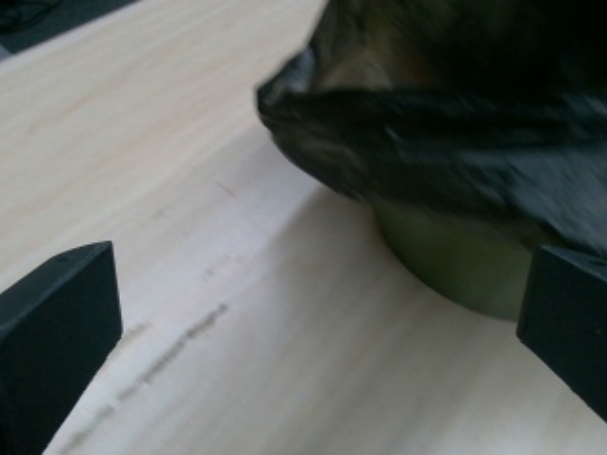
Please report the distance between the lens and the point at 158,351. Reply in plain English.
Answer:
That's 0.211 m.
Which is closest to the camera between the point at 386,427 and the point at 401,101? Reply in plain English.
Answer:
The point at 401,101, by the look of it.
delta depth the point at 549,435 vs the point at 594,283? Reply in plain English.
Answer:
Close to 0.123 m.
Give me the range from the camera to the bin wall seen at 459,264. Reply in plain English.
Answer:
Roughly 0.207 m from the viewpoint.
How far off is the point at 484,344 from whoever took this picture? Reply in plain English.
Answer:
Around 0.220 m.
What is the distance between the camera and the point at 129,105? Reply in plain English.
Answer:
The point at 129,105 sits about 0.331 m away.
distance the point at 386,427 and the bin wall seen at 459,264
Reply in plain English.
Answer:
It comes to 0.086 m.
